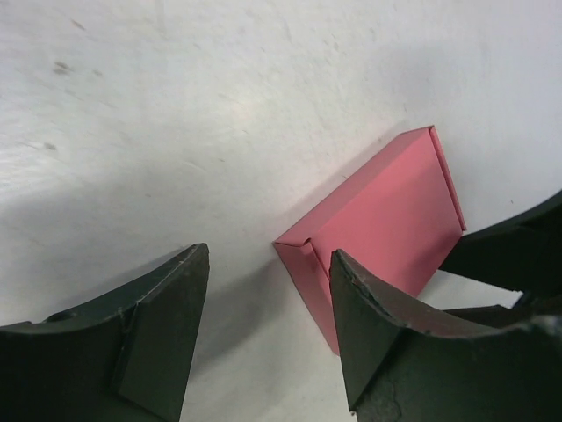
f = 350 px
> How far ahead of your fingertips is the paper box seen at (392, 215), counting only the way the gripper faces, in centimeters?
roughly 4.4 cm
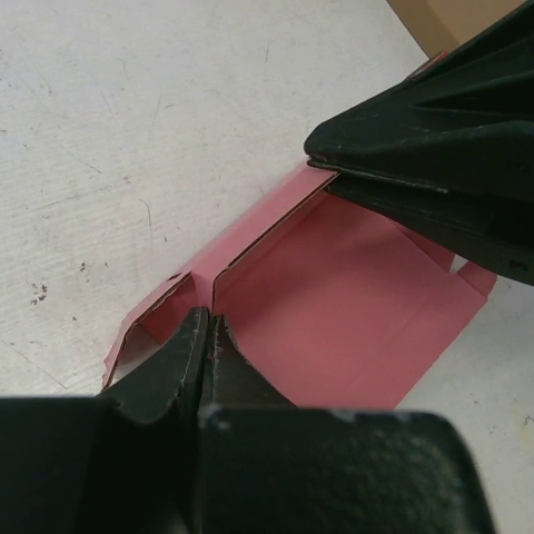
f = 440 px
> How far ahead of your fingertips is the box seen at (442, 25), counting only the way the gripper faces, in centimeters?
roughly 23.4 cm
